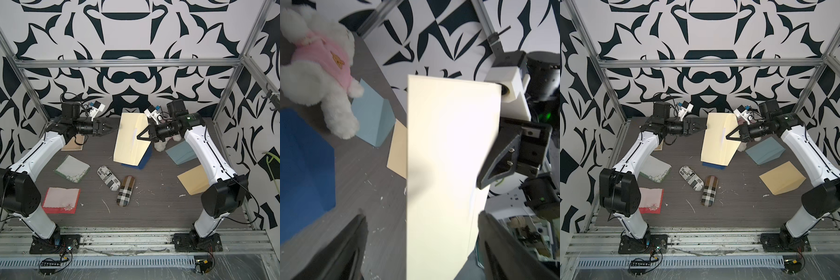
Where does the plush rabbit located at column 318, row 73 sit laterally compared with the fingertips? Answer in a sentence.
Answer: The left/right displacement of the plush rabbit located at column 318, row 73 relative to the tool tip is 7.5 inches left.
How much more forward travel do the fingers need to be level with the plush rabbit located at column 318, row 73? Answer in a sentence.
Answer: Ignoring sideways offset, the plush rabbit located at column 318, row 73 is ahead of the fingertips along the tool axis by 9.7 inches.
